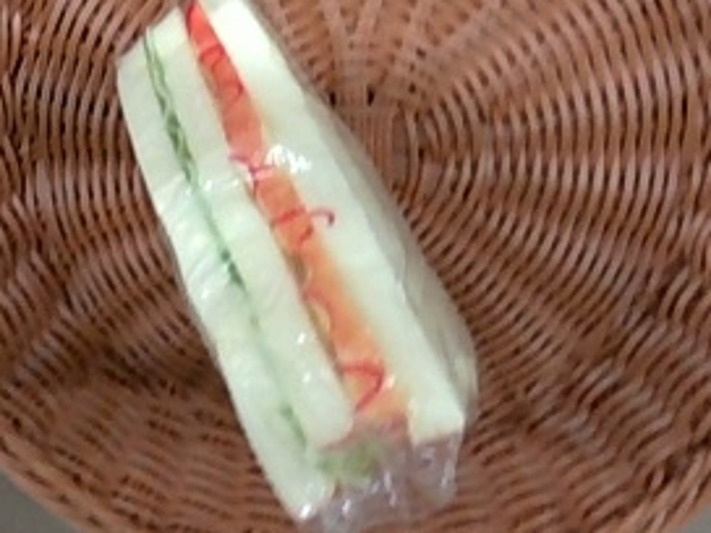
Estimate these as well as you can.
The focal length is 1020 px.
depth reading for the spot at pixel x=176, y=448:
14 inches.
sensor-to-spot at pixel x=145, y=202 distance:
13 inches.
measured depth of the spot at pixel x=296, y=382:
9 inches.
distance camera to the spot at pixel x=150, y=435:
13 inches.
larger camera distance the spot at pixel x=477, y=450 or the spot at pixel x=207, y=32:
The spot at pixel x=477, y=450.
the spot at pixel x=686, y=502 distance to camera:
13 inches.
